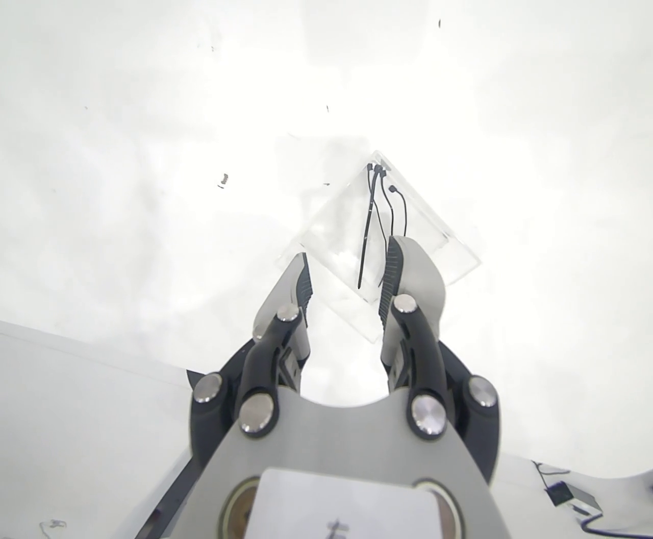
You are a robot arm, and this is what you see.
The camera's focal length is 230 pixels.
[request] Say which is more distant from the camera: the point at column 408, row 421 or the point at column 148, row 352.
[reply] the point at column 148, row 352
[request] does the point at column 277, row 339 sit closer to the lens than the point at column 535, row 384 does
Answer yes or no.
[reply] yes
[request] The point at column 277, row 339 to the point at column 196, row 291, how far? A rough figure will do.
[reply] 17 cm
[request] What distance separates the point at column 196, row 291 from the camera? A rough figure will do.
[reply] 21 cm
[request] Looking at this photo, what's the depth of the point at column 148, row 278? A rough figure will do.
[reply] 20 cm
